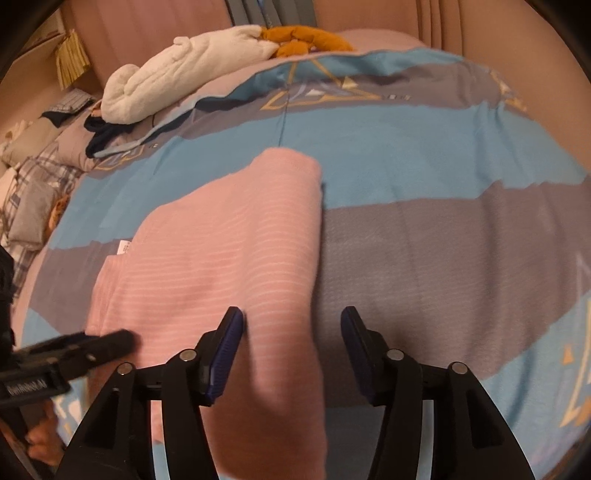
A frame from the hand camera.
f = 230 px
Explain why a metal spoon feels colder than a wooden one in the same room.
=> Metal conducts heat away from your hand faster than wood does.
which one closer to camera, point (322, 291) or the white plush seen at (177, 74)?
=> point (322, 291)
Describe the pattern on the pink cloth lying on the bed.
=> The pink cloth has thin, lighter stripes running across it.
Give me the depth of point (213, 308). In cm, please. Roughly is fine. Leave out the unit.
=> 14
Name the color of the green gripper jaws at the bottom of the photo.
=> Black
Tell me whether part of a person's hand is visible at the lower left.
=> Yes, fingers are visible.
